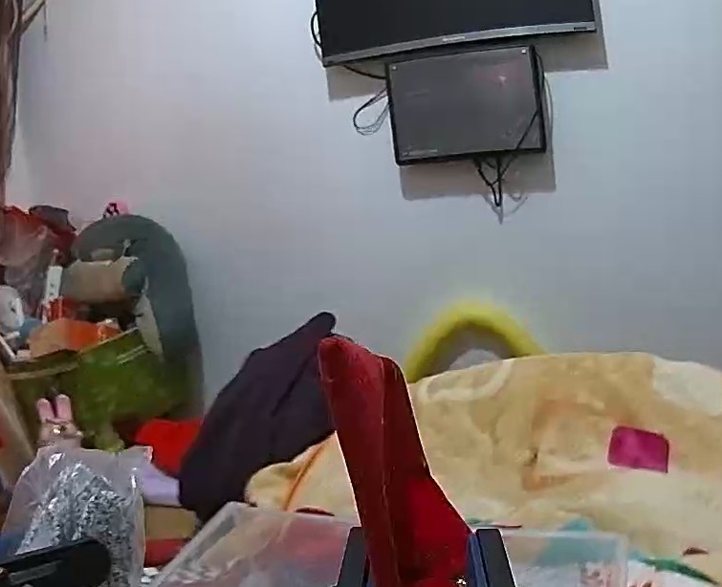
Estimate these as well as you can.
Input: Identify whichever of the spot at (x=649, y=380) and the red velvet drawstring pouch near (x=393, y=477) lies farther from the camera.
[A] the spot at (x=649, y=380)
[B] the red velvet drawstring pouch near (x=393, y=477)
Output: [A] the spot at (x=649, y=380)
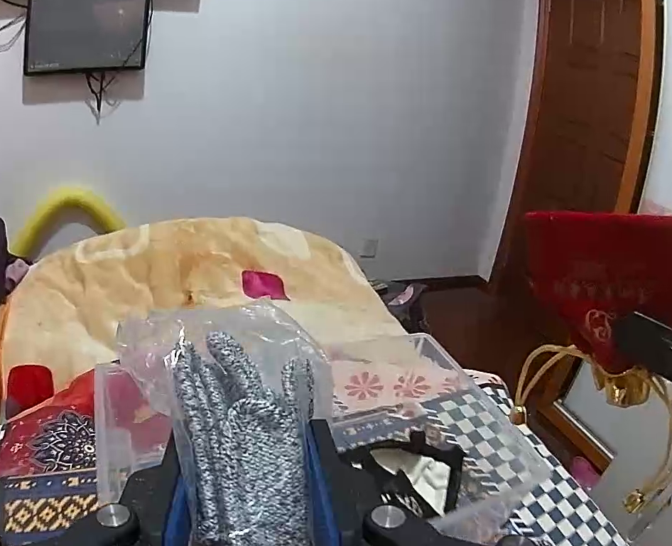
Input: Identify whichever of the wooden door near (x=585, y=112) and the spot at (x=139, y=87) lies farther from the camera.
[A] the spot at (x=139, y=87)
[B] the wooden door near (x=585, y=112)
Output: [B] the wooden door near (x=585, y=112)
